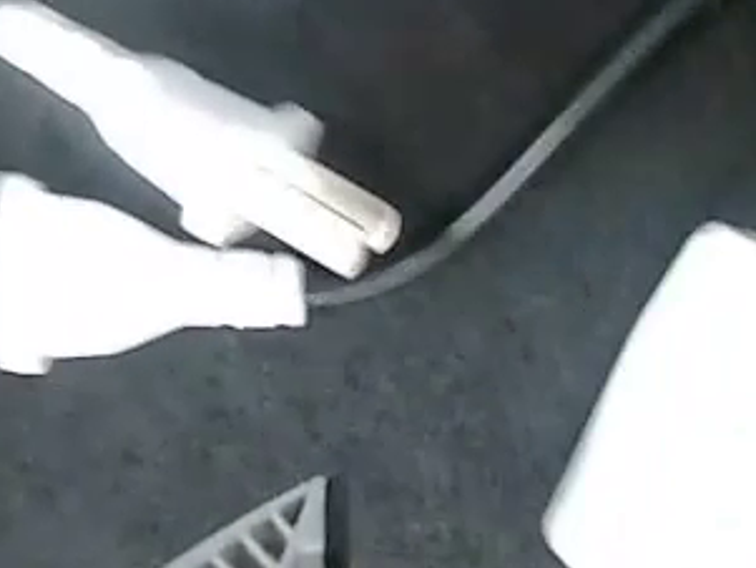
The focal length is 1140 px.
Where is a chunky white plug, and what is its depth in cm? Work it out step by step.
Position in the image: (81, 277)
Edges: (67, 358), (112, 208)
Apparent size = √((112 - 67)² + (358 - 208)²) = 157 px
True size ≈ 2.1 cm
Distance = focal length · true size / apparent size = 1140 · 2.1 / 157 = 15.2 cm
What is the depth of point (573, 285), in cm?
15.6
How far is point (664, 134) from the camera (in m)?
0.148
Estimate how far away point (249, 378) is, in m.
0.164
